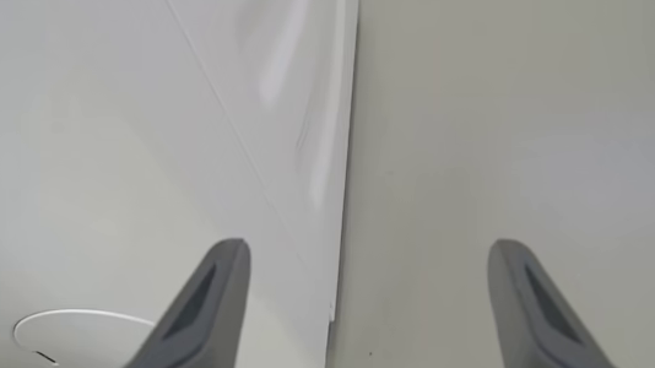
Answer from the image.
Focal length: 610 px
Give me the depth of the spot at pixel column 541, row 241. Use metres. 0.401
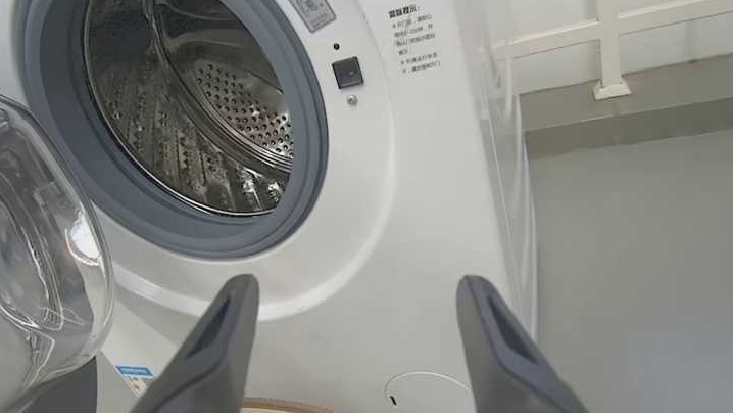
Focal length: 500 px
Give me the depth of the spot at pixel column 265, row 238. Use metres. 0.510
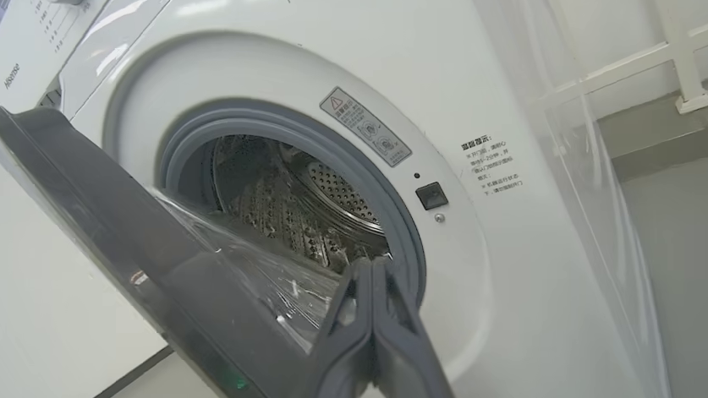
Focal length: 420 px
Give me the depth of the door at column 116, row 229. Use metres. 0.178
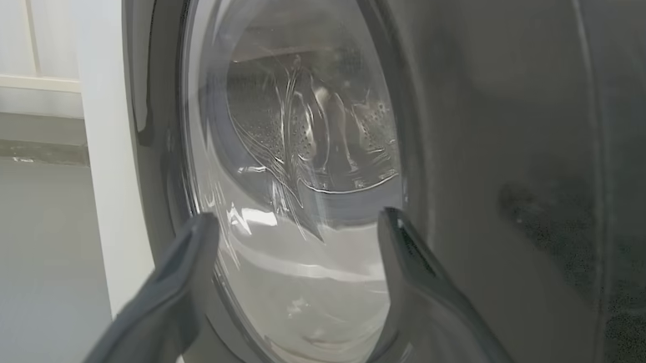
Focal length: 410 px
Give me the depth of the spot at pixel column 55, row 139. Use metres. 1.214
